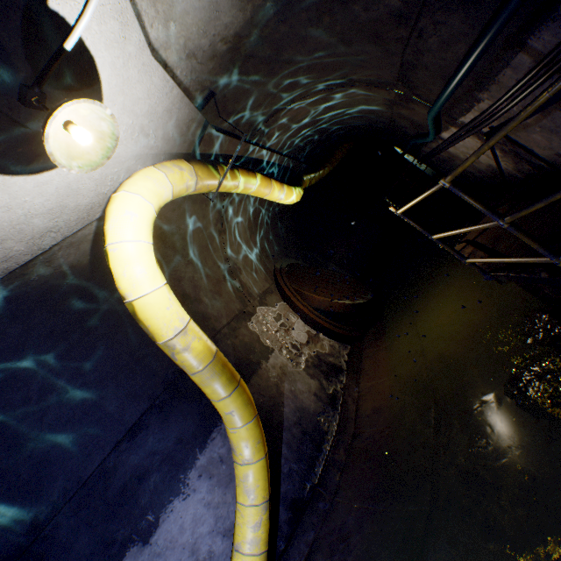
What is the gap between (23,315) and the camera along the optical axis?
289 centimetres

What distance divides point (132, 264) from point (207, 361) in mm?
1239

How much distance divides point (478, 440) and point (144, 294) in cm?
386

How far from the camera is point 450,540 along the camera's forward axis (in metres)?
2.67

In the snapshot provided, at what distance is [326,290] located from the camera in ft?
24.2

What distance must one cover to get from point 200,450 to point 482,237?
490cm

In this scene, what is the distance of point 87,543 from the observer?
3.29 metres

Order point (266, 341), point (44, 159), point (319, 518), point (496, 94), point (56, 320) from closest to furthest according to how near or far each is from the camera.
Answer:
1. point (44, 159)
2. point (496, 94)
3. point (56, 320)
4. point (319, 518)
5. point (266, 341)

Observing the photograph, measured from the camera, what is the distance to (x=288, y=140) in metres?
6.15

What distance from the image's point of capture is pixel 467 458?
3.08 m

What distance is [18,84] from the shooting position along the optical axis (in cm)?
175

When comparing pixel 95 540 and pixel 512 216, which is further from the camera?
pixel 95 540

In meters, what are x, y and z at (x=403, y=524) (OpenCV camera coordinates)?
(1.34, 2.65, 3.04)

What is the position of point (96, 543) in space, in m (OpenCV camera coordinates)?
(-2.17, 3.10, 3.31)

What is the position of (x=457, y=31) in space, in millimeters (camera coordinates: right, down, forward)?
(1563, -2199, 2482)

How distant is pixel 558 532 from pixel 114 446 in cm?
444

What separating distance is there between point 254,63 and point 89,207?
239 cm

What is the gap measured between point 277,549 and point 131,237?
419 cm

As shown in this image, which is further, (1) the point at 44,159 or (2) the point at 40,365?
(2) the point at 40,365

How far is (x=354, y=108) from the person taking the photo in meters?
5.30

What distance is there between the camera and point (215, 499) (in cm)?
366

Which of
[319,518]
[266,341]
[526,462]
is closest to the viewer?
[526,462]

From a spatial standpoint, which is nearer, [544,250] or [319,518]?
[544,250]
